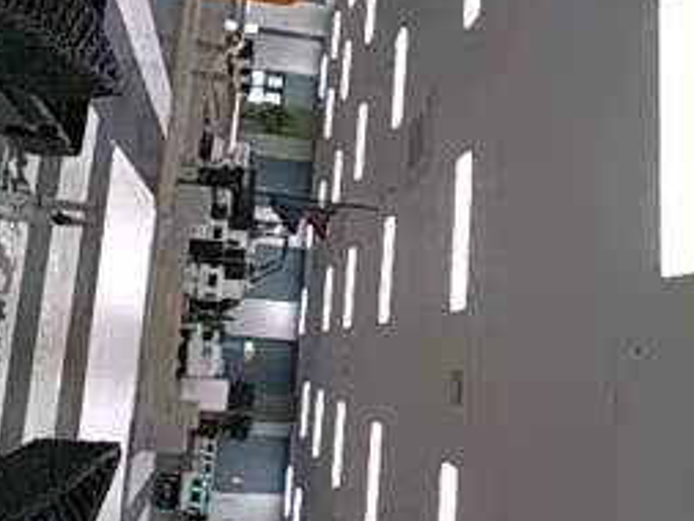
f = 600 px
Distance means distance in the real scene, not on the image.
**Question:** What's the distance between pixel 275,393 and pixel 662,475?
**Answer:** ~1047 cm

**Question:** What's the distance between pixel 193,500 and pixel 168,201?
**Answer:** ~653 cm

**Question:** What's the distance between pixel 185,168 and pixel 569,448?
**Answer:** ~544 cm

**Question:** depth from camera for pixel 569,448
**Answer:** ~295 cm

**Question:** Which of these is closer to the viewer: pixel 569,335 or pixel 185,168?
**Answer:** Pixel 569,335

